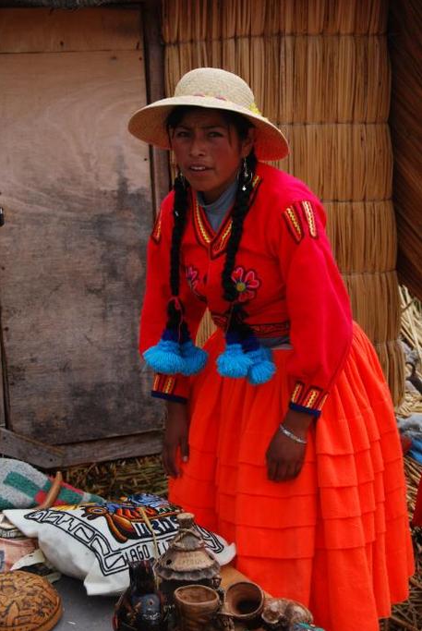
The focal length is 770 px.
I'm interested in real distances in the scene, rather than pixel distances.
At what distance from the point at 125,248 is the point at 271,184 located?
192cm

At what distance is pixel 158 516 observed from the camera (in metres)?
2.10

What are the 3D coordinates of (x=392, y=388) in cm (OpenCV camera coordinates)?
(106, 42, 448)

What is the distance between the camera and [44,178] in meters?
3.84

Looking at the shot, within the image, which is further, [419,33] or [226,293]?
[419,33]

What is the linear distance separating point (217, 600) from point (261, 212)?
3.49 feet

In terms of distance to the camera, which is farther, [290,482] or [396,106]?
[396,106]

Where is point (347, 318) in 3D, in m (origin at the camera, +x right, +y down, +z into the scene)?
(0.39, 0.01, 2.20)

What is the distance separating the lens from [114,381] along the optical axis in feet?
13.5

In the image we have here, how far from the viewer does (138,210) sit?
399cm

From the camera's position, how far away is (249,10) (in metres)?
3.77

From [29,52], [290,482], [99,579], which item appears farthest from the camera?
[29,52]

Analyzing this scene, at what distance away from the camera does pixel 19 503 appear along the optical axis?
241 centimetres

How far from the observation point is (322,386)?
2156mm

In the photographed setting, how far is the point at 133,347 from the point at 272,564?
6.72 feet

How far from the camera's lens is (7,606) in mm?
1666

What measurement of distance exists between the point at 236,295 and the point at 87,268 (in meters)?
1.88

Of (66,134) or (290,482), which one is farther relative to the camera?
(66,134)

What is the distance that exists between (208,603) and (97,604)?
0.48m

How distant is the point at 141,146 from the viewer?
154 inches

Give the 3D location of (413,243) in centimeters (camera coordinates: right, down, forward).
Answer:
(112, -40, 428)

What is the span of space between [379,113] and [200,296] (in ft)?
7.26

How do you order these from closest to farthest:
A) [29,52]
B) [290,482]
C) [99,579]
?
[99,579] < [290,482] < [29,52]
